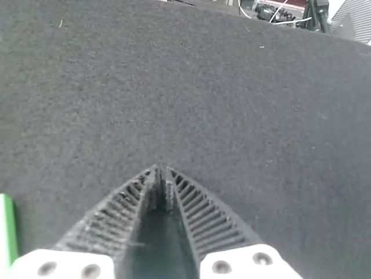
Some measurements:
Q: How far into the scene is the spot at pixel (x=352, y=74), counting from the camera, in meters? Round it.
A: Around 0.16 meters.
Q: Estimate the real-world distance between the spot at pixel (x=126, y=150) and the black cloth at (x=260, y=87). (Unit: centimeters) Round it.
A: They're about 8 centimeters apart.
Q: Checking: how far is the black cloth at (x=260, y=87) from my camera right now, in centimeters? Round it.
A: The depth is 15 centimeters.
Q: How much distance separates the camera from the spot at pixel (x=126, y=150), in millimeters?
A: About 132 millimeters from the camera.
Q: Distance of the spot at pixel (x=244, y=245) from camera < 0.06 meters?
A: no
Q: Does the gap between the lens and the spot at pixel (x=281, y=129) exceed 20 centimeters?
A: no
